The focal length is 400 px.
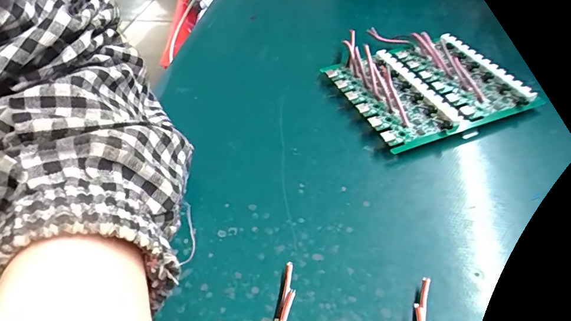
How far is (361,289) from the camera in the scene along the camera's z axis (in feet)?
0.650

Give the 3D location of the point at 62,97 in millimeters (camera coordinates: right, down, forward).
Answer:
(-106, -30, 191)

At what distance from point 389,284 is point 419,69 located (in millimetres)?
179

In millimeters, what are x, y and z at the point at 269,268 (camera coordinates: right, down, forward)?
(-8, 56, 208)

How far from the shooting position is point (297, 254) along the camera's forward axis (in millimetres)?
213

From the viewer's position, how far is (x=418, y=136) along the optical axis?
26.0 centimetres

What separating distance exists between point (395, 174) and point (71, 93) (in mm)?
184

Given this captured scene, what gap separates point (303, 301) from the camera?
0.196 m

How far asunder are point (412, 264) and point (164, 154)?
138mm

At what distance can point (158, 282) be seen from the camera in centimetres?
16.4

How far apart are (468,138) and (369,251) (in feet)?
0.375

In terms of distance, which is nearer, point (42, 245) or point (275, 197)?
point (42, 245)

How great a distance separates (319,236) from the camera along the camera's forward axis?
0.725 feet

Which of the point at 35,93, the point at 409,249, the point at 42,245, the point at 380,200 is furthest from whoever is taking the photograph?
the point at 380,200

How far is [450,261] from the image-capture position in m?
0.205

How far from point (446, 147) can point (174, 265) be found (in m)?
0.188

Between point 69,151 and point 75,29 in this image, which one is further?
point 75,29

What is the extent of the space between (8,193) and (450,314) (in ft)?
0.647

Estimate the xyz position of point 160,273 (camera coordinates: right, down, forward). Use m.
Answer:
(-0.050, 0.046, 0.163)

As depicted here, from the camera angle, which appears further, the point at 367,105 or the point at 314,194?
the point at 367,105

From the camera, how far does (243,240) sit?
22.2 centimetres

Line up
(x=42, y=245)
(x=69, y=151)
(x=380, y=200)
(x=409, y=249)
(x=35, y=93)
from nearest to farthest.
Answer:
(x=42, y=245), (x=69, y=151), (x=35, y=93), (x=409, y=249), (x=380, y=200)

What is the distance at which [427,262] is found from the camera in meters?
0.206
